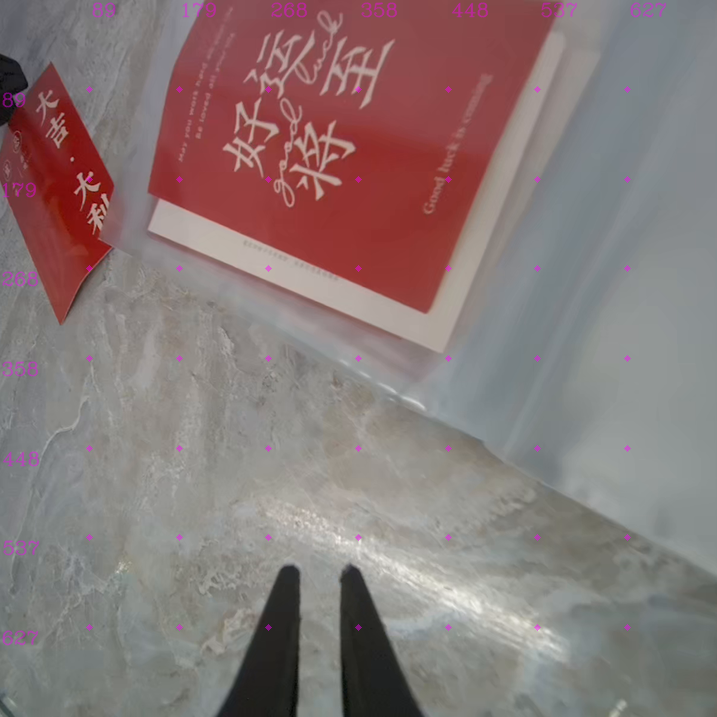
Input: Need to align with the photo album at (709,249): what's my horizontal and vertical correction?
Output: The offset is 10.6 cm to the right and 6.3 cm up.
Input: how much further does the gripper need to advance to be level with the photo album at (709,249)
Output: About 5.1 cm.
